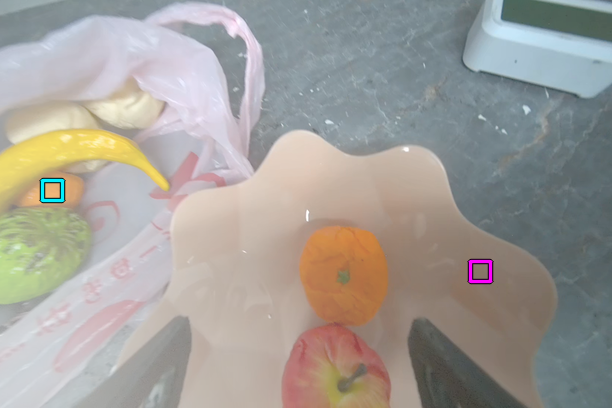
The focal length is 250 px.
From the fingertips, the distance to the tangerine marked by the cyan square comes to 0.271 m.
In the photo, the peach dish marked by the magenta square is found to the right of the gripper.
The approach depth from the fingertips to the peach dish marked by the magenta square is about 0.062 m.
